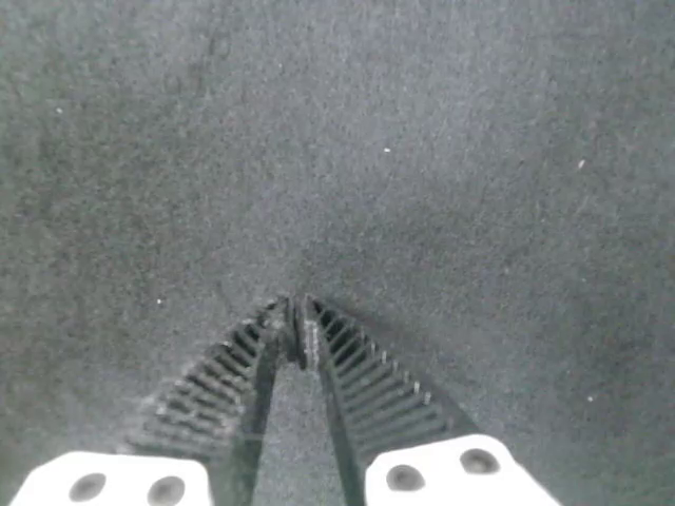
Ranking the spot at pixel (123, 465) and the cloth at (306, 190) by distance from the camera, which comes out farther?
The cloth at (306, 190) is the farther one.
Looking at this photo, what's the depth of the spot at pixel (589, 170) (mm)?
Roughly 121 mm.
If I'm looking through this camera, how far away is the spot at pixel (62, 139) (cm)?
The depth is 11.8 cm.
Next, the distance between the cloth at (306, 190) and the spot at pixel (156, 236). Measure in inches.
About 1.6 in apart.
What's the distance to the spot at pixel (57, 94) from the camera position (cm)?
Roughly 11.6 cm.
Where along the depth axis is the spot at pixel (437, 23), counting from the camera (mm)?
Depth: 113 mm.
